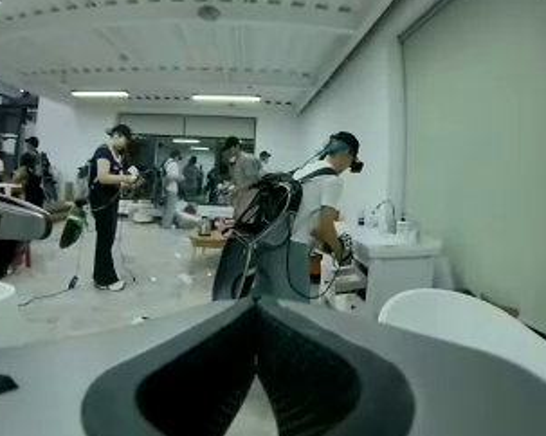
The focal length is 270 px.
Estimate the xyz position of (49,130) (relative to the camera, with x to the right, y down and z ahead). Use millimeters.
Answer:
(-4445, -1563, 4247)

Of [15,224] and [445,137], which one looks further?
[445,137]

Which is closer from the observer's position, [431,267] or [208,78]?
[431,267]

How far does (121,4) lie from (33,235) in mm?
3060

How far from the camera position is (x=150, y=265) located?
3.216 m

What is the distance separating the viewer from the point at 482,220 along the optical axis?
1.465 metres

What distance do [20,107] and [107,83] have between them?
2.255 metres

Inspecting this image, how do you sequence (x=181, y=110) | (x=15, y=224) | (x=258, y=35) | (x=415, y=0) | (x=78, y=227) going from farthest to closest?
(x=181, y=110) → (x=258, y=35) → (x=78, y=227) → (x=415, y=0) → (x=15, y=224)

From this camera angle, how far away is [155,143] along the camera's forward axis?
457.8cm

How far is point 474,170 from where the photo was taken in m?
1.499

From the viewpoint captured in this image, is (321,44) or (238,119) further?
(238,119)

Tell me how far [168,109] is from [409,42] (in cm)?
404.6

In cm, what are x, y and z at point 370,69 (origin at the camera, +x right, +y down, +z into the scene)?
(103.5, -150.7, 246.6)

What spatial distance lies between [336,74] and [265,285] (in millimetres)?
3232

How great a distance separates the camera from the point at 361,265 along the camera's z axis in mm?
1779

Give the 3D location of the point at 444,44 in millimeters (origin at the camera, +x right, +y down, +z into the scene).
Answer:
(1315, -1244, 1588)

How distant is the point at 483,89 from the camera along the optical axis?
1322mm

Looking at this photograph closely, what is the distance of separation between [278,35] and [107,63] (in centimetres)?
289.4

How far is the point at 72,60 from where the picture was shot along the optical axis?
3.206m

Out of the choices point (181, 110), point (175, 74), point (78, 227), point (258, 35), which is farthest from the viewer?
point (181, 110)

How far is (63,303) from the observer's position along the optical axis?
199.7cm

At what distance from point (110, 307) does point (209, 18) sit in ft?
8.484

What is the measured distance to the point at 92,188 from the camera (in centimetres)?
218.6
